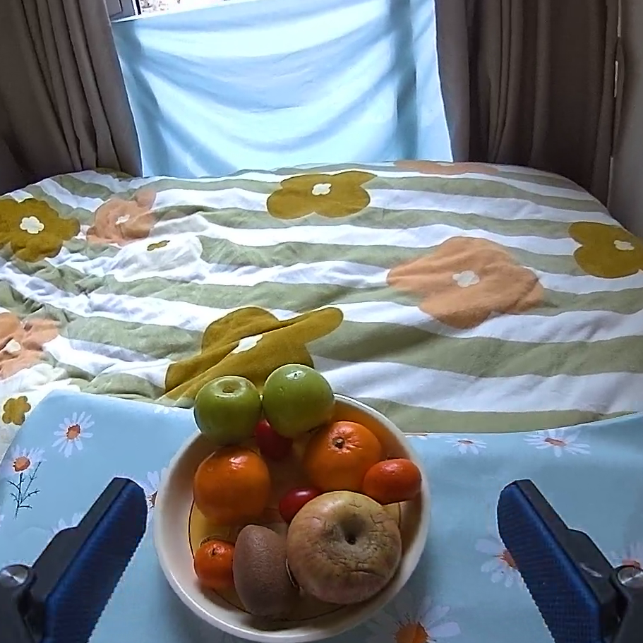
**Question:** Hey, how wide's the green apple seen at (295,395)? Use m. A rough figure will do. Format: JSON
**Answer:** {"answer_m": 0.05}

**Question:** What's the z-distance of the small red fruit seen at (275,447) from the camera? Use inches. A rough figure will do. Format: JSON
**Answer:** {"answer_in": 13}

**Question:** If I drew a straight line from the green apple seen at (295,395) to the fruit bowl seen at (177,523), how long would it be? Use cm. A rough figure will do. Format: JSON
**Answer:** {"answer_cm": 14}

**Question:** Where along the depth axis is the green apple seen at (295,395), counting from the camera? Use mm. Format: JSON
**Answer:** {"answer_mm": 310}

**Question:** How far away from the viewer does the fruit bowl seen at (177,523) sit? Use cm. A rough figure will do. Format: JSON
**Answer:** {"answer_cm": 31}

